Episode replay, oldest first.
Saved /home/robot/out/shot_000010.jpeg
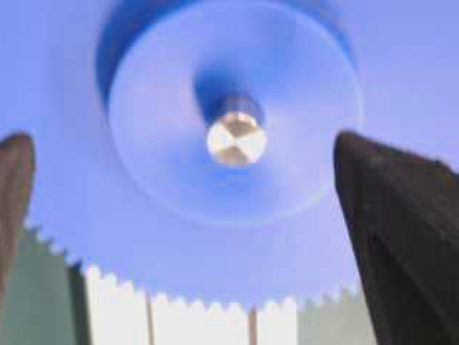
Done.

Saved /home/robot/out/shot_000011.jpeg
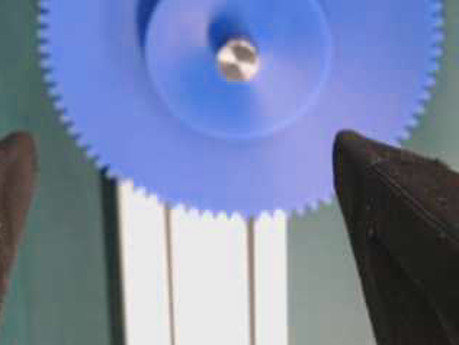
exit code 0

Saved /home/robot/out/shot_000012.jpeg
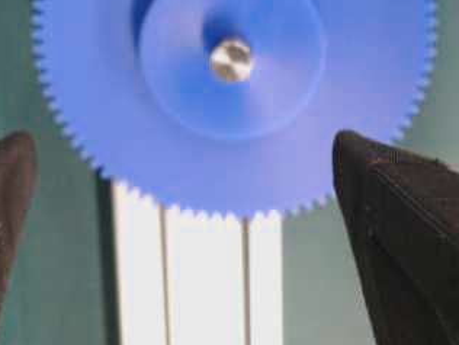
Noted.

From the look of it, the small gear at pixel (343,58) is twenty-eight centimetres from the camera.
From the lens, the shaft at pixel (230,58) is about twenty-seven centimetres away.
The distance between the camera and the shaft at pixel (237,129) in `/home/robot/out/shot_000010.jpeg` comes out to nineteen centimetres.
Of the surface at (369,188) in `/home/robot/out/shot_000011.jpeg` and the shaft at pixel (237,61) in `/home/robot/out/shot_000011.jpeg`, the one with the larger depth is the shaft at pixel (237,61) in `/home/robot/out/shot_000011.jpeg`.
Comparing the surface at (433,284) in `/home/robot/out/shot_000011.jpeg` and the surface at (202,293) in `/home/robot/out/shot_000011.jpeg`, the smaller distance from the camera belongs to the surface at (433,284) in `/home/robot/out/shot_000011.jpeg`.
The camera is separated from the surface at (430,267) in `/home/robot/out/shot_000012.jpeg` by eleven centimetres.
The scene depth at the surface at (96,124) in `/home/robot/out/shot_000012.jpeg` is thirty centimetres.
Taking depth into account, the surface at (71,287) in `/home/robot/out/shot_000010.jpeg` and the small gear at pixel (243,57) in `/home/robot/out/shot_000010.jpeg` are thirteen centimetres apart.
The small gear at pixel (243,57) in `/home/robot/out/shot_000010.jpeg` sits nineteen centimetres from the camera.
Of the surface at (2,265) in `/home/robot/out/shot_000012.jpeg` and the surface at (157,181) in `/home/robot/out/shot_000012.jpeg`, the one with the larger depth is the surface at (157,181) in `/home/robot/out/shot_000012.jpeg`.
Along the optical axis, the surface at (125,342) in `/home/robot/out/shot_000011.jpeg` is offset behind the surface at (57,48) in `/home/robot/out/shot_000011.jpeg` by nine centimetres.
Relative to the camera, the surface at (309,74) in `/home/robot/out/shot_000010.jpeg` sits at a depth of twenty centimetres.
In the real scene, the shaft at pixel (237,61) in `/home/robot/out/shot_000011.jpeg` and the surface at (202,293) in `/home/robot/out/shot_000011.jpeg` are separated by twelve centimetres, point to point.
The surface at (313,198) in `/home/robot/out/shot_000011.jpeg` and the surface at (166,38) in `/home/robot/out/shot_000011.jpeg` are seven centimetres apart.
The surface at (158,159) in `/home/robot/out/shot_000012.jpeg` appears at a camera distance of thirty centimetres.
